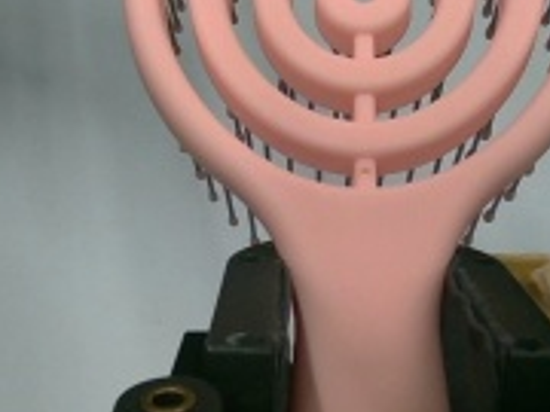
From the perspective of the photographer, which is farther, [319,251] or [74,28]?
[74,28]

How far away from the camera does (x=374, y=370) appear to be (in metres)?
0.073

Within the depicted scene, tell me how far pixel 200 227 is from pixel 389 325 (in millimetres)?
259

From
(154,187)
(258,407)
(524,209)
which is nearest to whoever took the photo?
(258,407)

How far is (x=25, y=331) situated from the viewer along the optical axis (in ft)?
0.933

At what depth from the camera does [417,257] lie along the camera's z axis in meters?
0.079

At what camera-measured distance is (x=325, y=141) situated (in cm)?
8.4

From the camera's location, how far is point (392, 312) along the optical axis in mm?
76

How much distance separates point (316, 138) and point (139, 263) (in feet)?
0.792

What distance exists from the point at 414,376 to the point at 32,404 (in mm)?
233

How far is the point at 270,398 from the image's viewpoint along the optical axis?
0.219 feet

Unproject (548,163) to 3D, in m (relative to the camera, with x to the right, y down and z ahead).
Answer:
(0.166, -0.026, 0.401)

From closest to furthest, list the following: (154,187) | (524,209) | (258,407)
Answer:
1. (258,407)
2. (154,187)
3. (524,209)

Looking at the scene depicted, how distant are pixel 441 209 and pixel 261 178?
0.075 feet

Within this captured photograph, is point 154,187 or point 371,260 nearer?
point 371,260

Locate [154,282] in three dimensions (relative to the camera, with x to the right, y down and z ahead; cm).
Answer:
(-5.5, 3.6, 30.8)

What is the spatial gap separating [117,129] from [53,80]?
0.047 meters

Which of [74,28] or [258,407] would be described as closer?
[258,407]

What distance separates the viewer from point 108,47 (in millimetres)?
386

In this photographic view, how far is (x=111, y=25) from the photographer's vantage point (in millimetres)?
397

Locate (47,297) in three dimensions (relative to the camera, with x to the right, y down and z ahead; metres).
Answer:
(-0.100, 0.041, 0.294)

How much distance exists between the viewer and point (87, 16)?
397 millimetres
